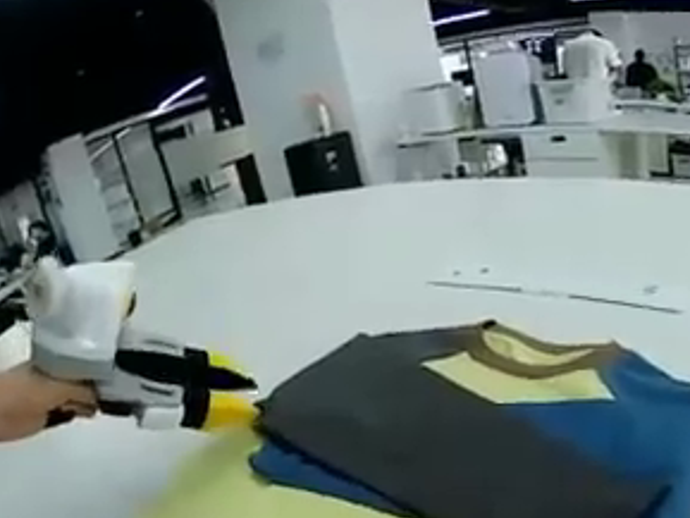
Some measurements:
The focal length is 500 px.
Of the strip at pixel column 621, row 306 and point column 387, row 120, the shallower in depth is the strip at pixel column 621, row 306.
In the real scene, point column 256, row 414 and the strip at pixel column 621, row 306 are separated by 35.0 cm, point to point.
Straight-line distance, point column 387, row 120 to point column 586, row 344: 277.9 cm.
